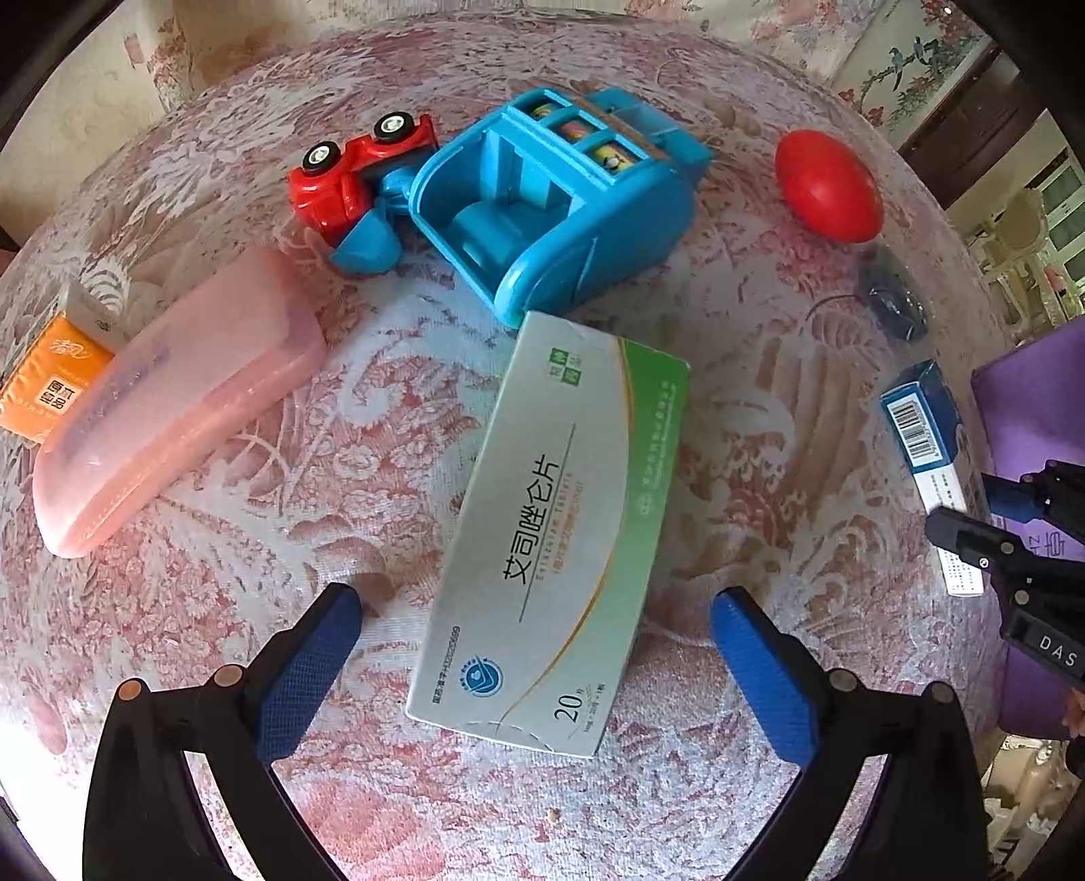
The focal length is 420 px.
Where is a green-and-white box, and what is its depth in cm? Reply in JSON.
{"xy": [548, 561], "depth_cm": 7.8}
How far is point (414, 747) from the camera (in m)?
0.08
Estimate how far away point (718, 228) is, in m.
0.13
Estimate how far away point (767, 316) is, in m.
0.12
